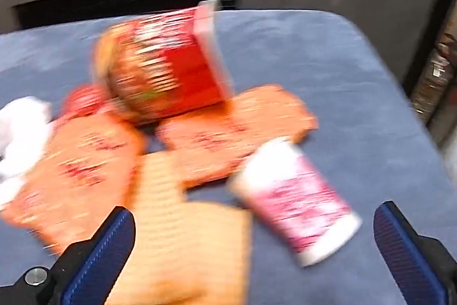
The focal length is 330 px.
Q1. Find a blue-covered table. Give the pixel, then the depth in meters.
A1. x=319, y=45, 0.45 metres

Q2. Check whether the camera can see a pink-and-white cup.
A2. yep

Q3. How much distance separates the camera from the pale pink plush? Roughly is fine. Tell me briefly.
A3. I don't see a pale pink plush.

